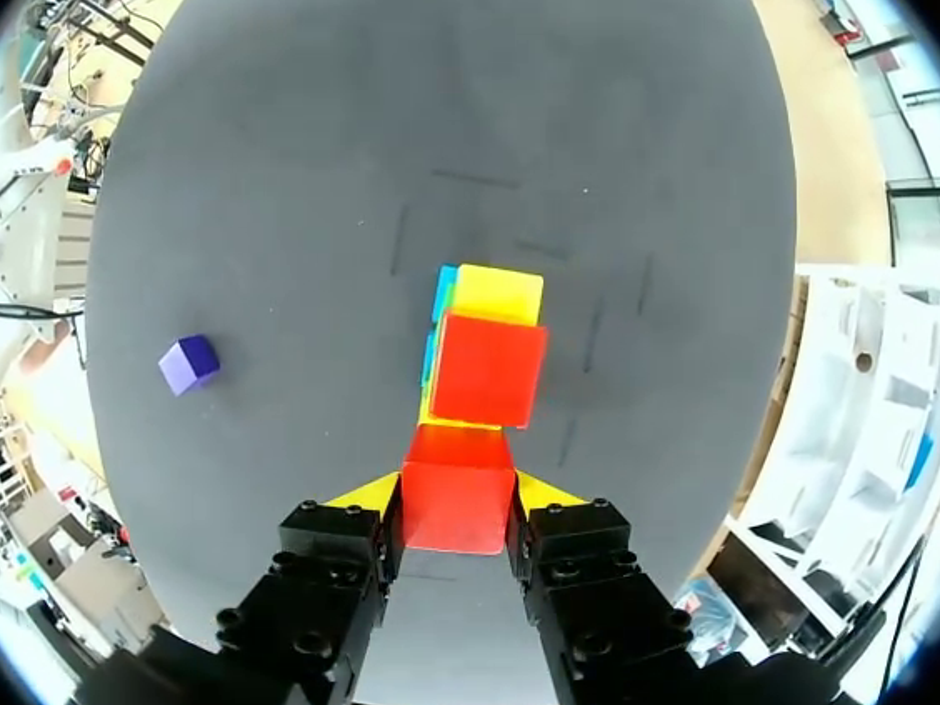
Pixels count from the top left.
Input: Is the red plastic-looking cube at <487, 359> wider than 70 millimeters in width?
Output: No
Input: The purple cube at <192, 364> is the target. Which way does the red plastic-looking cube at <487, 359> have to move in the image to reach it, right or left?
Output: Left
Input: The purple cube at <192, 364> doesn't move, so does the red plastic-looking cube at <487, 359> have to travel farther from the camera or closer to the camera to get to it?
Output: Farther
